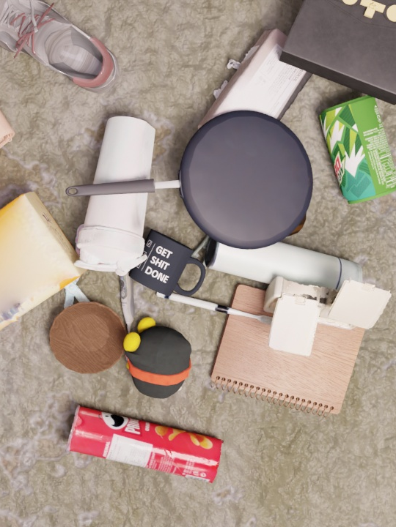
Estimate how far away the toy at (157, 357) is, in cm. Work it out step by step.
Edges: (150, 316), (151, 397)
Physical size across the view: about 12.2 cm
Size in pixels = sqrt((151 - 150)^2 + (397 - 316)^2) = 81 px
Focal length: about 670 px
Distance = focal length * physical size / size in pixels = 670 * 12.2 / 81 = 100.9 cm
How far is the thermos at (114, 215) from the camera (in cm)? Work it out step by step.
Edges: (121, 116), (108, 271)
Physical size across the view: about 22.5 cm
Size in pixels = sqrt((121 - 108)^2 + (271 - 116)^2) = 156 px
Distance = focal length * physical size / size in pixels = 670 * 22.5 / 156 = 96.6 cm
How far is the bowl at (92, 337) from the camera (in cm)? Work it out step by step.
Edges: (49, 332), (127, 332)
Physical size across the view: about 11.9 cm
Size in pixels = 127 - 49 = 78 px
Distance = focal length * physical size / size in pixels = 670 * 11.9 / 78 = 102.2 cm
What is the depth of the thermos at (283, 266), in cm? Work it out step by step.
Edges: (205, 257), (362, 271)
Physical size across the view: about 23.5 cm
Size in pixels = sqrt((362 - 205)^2 + (271 - 257)^2) = 158 px
Distance = focal length * physical size / size in pixels = 670 * 23.5 / 158 = 99.7 cm
